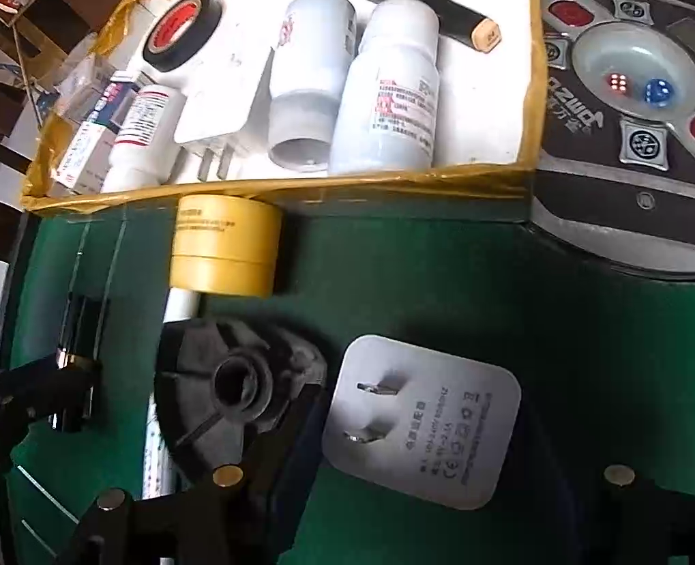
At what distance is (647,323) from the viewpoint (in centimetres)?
11.1

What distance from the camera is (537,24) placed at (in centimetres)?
9.7

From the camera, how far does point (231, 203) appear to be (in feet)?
0.44

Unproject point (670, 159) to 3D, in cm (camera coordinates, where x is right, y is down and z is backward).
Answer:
(12.0, -4.8, -11.9)

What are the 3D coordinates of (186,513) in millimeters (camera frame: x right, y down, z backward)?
(-32, 42, -65)

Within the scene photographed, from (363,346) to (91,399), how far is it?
176mm

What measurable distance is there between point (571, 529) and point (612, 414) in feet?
0.23

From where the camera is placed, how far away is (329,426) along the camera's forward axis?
107 mm

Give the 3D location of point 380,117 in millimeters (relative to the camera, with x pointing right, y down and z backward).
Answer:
(9, -52, -124)

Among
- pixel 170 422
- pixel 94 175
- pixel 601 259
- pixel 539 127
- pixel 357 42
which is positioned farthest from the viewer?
pixel 94 175

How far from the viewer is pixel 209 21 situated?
219mm

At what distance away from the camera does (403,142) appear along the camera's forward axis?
0.401 feet

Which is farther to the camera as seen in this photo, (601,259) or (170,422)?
(170,422)

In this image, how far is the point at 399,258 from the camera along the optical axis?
14.8cm

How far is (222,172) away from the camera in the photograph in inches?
6.80

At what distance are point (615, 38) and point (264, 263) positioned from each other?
0.599 feet

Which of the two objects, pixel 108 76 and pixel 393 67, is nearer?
pixel 393 67

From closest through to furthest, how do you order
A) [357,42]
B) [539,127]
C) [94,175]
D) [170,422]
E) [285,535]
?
[285,535], [539,127], [170,422], [357,42], [94,175]

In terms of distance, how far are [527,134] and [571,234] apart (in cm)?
5.1

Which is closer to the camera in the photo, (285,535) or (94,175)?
(285,535)

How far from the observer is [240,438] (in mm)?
134

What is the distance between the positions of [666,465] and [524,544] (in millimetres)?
54

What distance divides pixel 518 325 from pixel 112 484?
209mm
